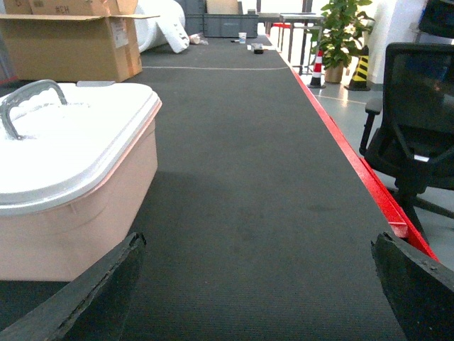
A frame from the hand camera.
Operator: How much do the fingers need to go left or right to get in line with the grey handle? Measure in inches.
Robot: left 10.1
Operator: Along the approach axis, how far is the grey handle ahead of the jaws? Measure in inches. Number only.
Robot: 11.0
